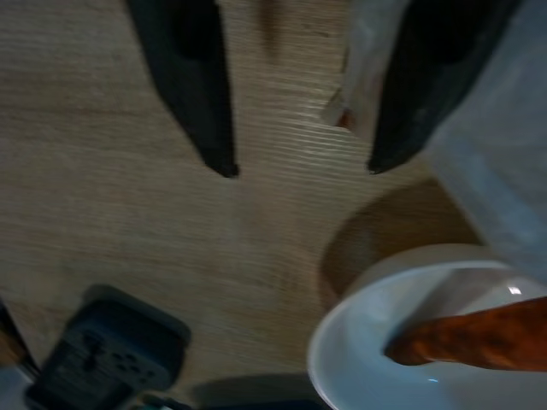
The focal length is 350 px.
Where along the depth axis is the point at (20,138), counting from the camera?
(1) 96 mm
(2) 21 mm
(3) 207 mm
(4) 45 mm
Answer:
(3) 207 mm
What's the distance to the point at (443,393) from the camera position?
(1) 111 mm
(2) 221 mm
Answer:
(2) 221 mm
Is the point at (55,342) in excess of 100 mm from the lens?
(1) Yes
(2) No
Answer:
(1) Yes
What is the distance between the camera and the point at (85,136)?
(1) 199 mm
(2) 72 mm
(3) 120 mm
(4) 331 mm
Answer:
(1) 199 mm
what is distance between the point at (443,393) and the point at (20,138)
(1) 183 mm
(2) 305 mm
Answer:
(2) 305 mm
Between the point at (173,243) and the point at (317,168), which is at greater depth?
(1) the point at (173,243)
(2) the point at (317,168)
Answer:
(1) the point at (173,243)
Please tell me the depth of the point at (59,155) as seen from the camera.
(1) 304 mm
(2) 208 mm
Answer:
(2) 208 mm
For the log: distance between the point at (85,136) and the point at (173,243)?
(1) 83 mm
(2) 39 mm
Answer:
(1) 83 mm
